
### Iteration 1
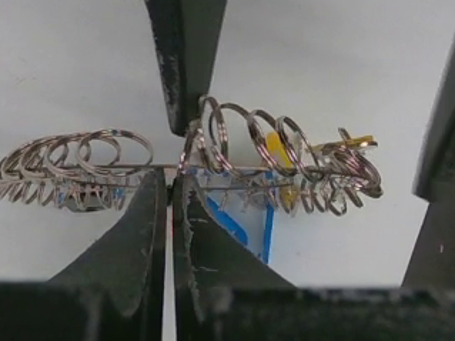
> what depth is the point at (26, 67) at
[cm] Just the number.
34.4
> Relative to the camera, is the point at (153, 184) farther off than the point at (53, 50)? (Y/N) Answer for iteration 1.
N

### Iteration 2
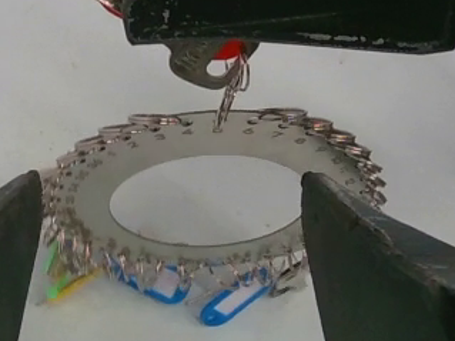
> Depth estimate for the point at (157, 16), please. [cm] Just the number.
14.0
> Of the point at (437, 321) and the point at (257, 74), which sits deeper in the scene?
point at (257, 74)
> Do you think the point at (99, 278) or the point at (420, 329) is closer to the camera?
point at (420, 329)
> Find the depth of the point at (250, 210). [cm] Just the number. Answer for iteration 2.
37.5

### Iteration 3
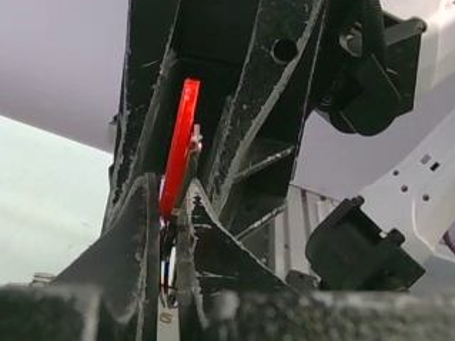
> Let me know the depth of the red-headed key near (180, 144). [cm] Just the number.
13.1
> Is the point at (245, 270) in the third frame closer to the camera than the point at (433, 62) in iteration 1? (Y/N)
Y
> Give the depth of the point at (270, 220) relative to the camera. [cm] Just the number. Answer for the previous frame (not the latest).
37.4
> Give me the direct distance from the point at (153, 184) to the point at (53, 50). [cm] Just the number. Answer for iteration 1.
24.4
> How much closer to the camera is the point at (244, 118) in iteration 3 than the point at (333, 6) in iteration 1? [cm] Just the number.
16.1
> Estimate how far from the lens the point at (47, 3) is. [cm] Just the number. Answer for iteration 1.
34.7
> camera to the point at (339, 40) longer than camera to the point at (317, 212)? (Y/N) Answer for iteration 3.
N
